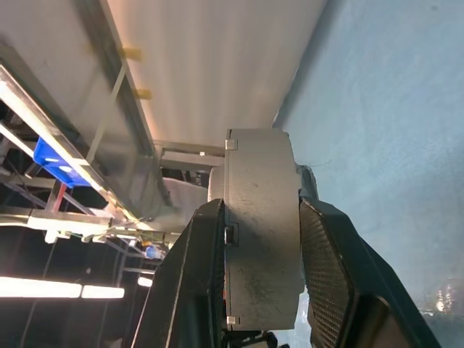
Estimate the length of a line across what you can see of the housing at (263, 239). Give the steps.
Actual size ≈ 7.3 cm
Endpoints: (263, 129), (263, 330)
Size in pixels = 330 - 129 = 201 px
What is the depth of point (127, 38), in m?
0.615
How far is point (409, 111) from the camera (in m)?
0.227
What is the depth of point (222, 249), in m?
0.076
